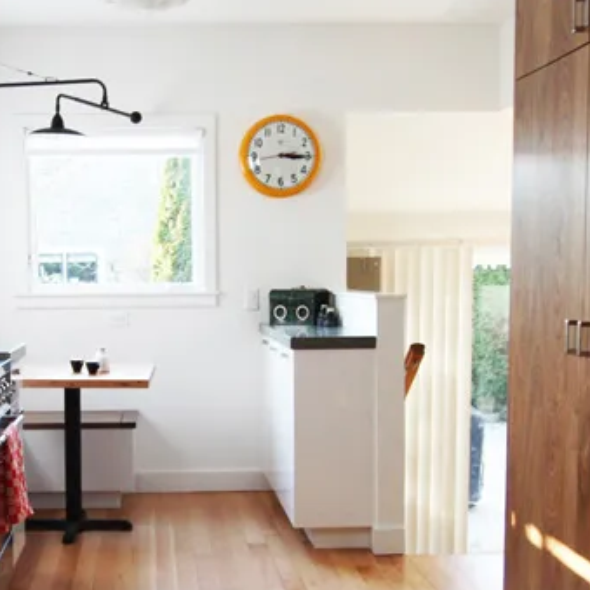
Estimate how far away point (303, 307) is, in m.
5.180
